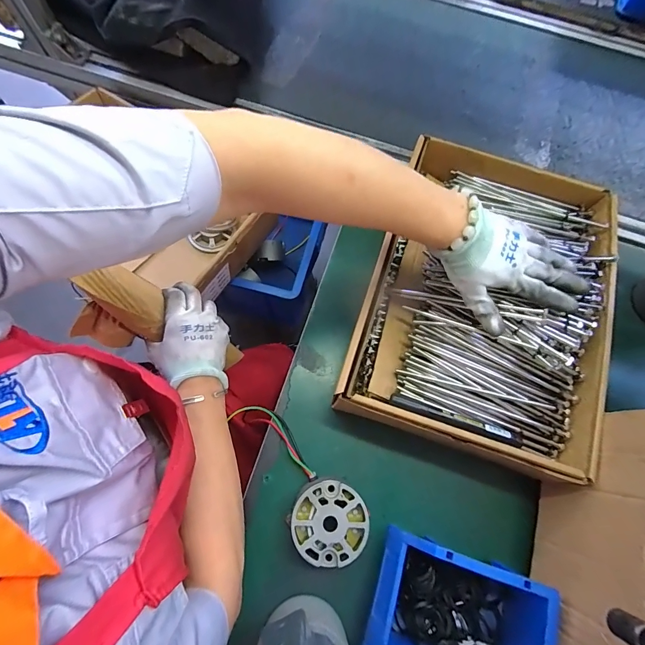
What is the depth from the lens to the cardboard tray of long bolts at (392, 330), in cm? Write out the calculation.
Edges: (543, 170), (455, 449)
Actual size across the view ≈ 35.0 cm
Size in pixels = √((543 - 455)² + (449 - 170)²) = 293 px
Focal length ≈ 350 px
Distance from the camera = focal length · actual size / size in pixels = 350 · 35.0 / 293 = 41.8 cm
